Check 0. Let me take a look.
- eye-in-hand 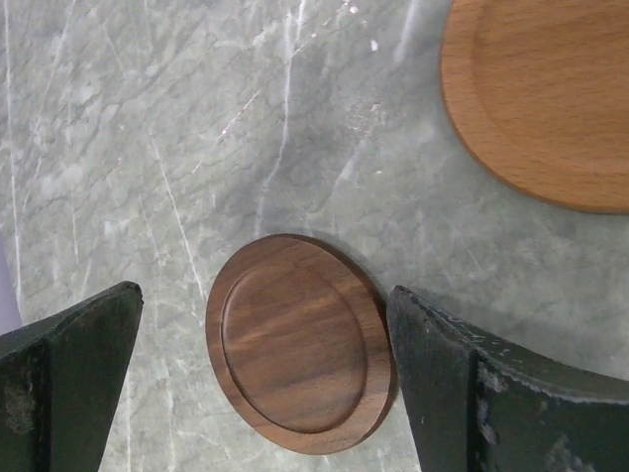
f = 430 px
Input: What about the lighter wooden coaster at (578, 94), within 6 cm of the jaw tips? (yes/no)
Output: no
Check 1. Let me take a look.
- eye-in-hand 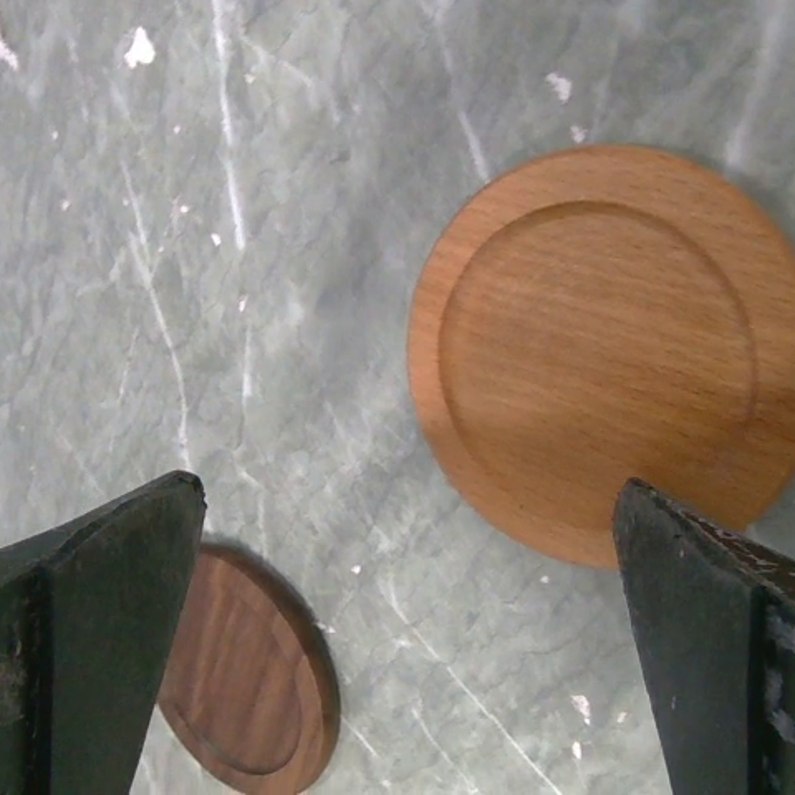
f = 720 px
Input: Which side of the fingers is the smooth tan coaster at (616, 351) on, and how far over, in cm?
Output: right: 4.4 cm
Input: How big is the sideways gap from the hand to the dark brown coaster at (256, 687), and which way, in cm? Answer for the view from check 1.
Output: left: 5.2 cm
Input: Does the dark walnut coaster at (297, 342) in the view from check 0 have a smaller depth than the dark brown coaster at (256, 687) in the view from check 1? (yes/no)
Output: yes
